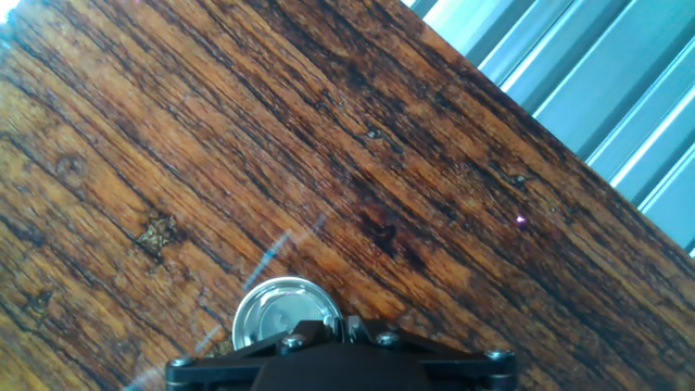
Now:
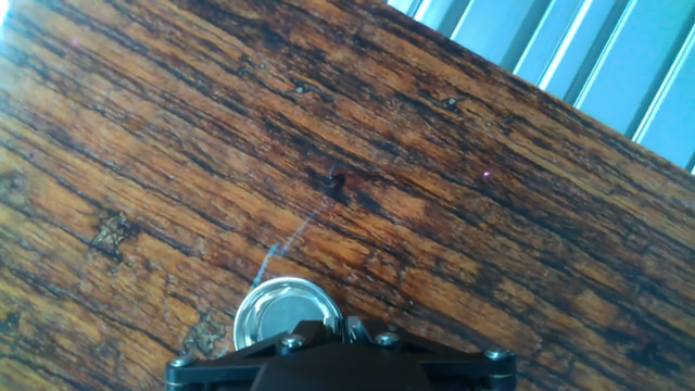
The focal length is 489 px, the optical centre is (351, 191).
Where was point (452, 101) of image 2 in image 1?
[520, 178]
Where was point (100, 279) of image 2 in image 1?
[136, 277]
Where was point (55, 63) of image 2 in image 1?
[139, 56]
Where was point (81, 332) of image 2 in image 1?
[107, 324]
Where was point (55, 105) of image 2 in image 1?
[130, 98]
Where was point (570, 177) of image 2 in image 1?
[621, 279]
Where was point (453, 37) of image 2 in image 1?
[535, 115]
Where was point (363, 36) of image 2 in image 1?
[446, 95]
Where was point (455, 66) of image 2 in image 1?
[531, 145]
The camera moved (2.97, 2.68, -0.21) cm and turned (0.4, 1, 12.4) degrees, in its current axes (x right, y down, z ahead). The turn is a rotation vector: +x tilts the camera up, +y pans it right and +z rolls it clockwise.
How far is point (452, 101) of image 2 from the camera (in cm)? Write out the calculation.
Match in image 1: (520, 178)
Lens distortion: small
Without the rotation = (520, 178) rotated by (-0.4, -1, -12.4) degrees = (504, 147)
Parallax in x = 504 - 452 = 52 px
Pixels from centre = 504 - 351 = 153 px
Depth = (focal length * move right - pixels from centre * move ahead) / parallax = (489 * 2.97 - 153 * (-0.21)) / 52 = (1452.33 - (-32.13)) / 52 = 1484.46 / 52 = 28.5 cm
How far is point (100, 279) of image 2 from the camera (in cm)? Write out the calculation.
Match in image 1: (136, 277)
Lens distortion: small
Without the rotation = (136, 277) rotated by (-0.4, -1, -12.4) degrees = (150, 327)
Parallax in x = 150 - 100 = 50 px
Pixels from centre = 150 - 351 = -201 px
Depth = (focal length * move right - pixels from centre * move ahead) / parallax = (489 * 2.97 - (-201) * (-0.21)) / 50 = (1452.33 - 42.21) / 50 = 1410.12 / 50 = 28.2 cm
